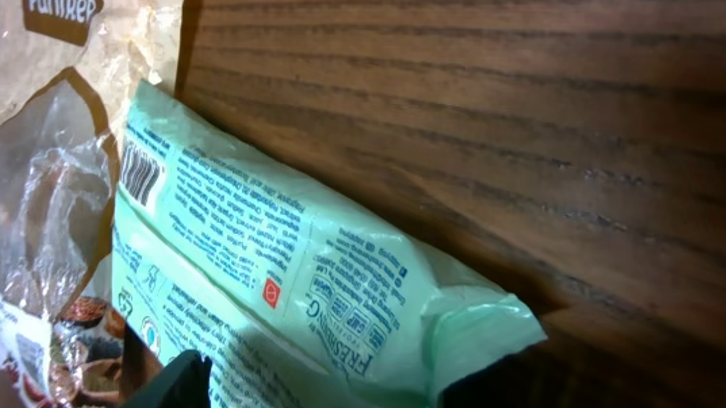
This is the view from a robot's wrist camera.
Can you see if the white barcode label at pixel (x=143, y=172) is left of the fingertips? yes
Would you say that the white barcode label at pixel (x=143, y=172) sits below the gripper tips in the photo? no
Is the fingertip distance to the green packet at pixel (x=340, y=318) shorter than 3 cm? yes
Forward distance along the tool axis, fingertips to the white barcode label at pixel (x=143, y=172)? 2.1 in
